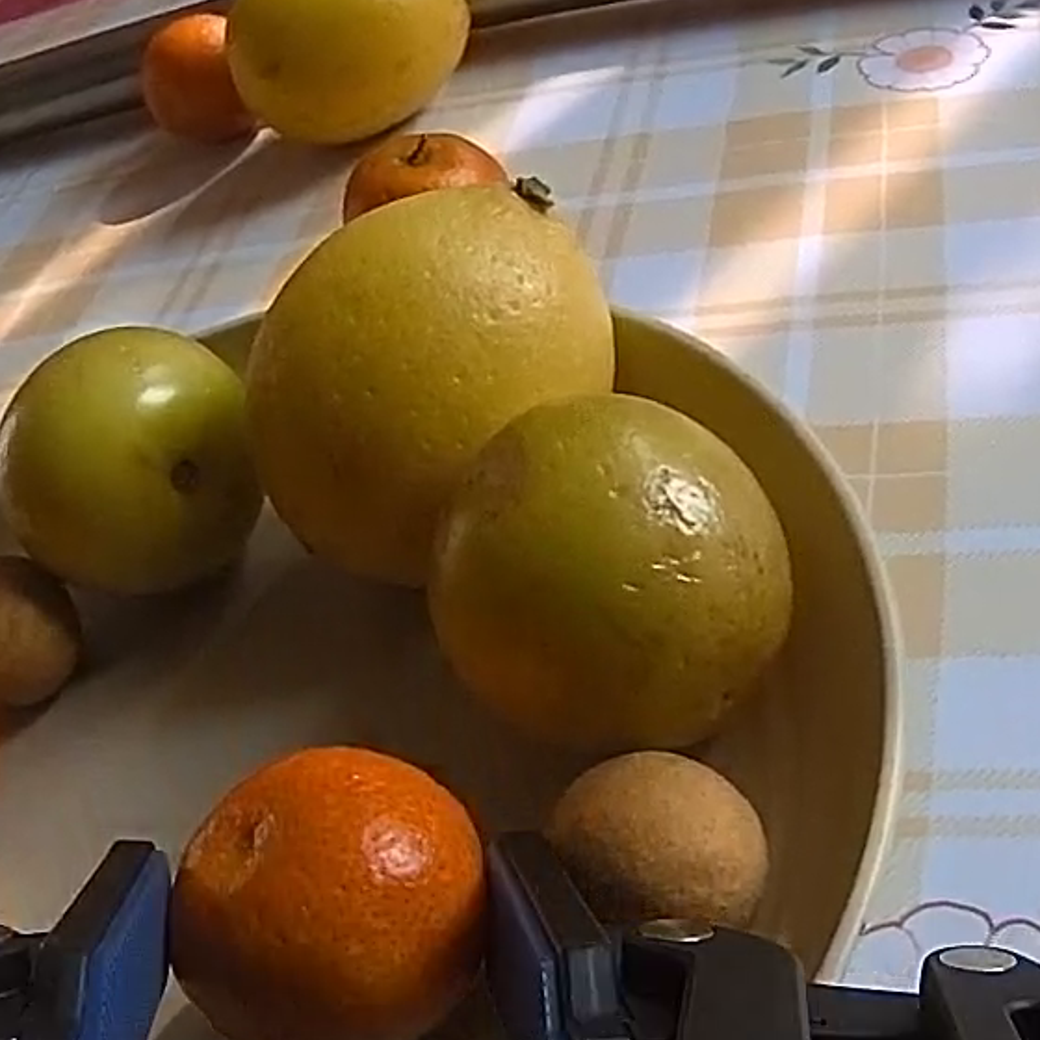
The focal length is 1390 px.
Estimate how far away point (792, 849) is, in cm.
15.2
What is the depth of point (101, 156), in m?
0.42
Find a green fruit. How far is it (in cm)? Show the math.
Pixel: (127, 467)
Endpoints: (105, 328), (141, 594)
Size in the image = √((141 − 105)² + (594 − 328)²) = 268 px
True size ≈ 4.5 cm
Depth = focal length × true size ÷ size in the image = 1390 × 4.5 ÷ 268 = 23.3 cm
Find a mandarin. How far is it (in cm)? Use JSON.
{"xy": [333, 877], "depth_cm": 12.8}
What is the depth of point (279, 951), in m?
0.13
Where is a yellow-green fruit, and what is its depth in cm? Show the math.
Pixel: (437, 316)
Endpoints: (276, 512), (552, 218)
Size in the image = √((552 − 276)² + (512 − 218)²) = 403 px
True size ≈ 6.0 cm
Depth = focal length × true size ÷ size in the image = 1390 × 6.0 ÷ 403 = 20.7 cm
